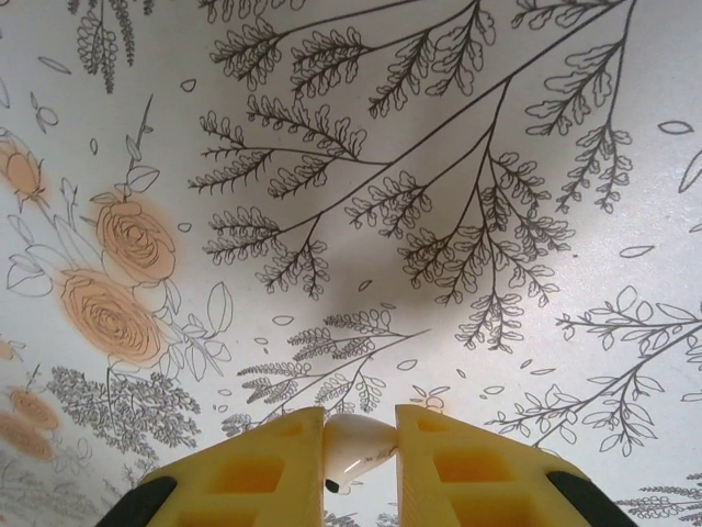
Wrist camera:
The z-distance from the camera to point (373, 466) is 92 millimetres.
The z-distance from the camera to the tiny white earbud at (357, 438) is 92 millimetres.
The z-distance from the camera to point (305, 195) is 99 millimetres.
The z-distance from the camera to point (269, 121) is 91 millimetres.
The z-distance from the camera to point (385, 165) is 89 millimetres.
